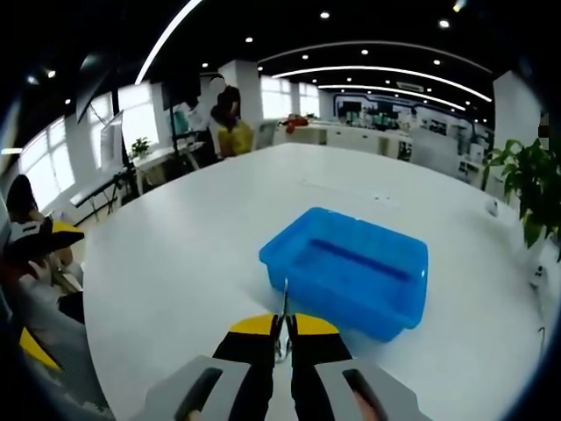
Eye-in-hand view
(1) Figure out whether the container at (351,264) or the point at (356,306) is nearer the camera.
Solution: The point at (356,306).
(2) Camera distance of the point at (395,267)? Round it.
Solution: 0.21 m.
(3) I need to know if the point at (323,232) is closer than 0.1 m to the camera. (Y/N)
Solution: N.
